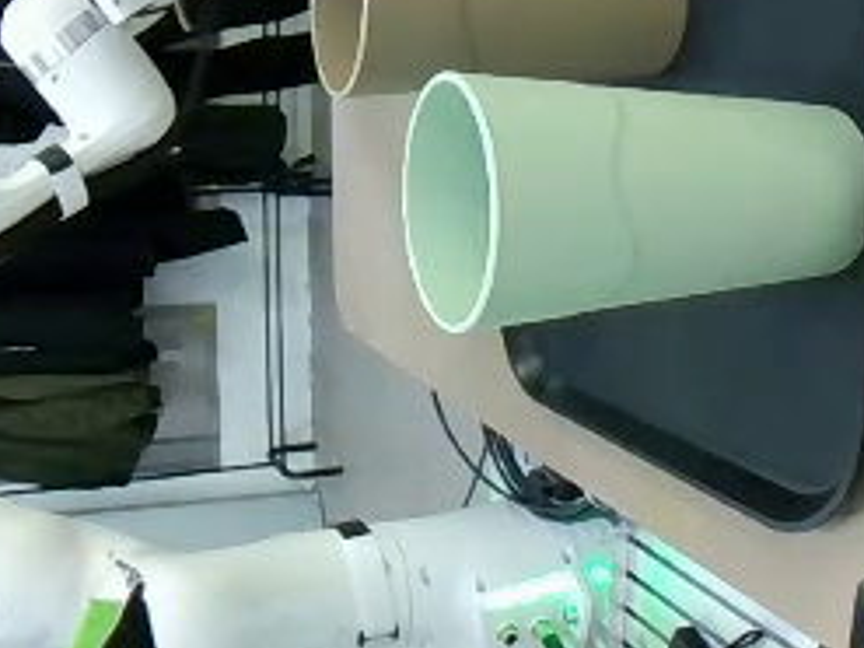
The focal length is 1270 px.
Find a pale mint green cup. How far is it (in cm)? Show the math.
Pixel: (554, 194)
Edges: (634, 92), (634, 302)
Size in the image = 302 - 92 = 210 px
Real size ≈ 7.0 cm
Distance from the camera = focal length * real size / size in the image = 1270 * 7.0 / 210 = 42.3 cm
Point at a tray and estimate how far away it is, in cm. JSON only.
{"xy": [739, 394], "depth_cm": 54.9}
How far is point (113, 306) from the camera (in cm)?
399.6
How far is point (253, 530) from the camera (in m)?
4.479
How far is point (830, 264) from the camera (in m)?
0.464
